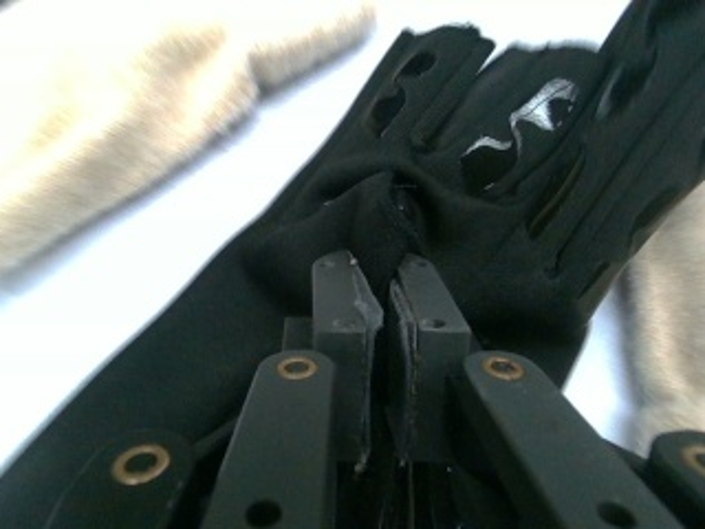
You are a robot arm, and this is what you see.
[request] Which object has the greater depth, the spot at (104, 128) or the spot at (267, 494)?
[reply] The spot at (104, 128).
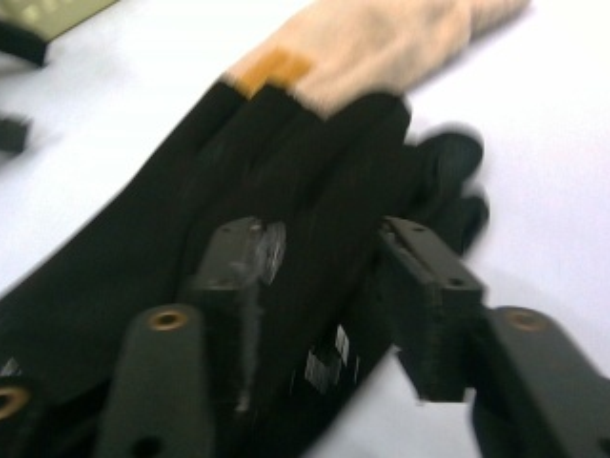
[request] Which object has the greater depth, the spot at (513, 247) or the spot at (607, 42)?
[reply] The spot at (607, 42).
